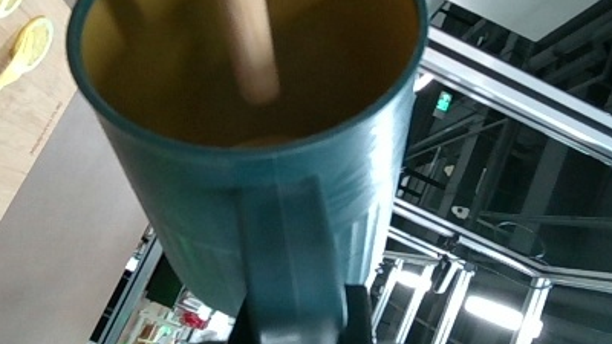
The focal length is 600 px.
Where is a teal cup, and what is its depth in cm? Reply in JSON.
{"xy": [266, 201], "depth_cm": 11.3}
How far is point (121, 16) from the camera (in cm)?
14.4
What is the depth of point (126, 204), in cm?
134.2
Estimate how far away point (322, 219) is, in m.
0.11
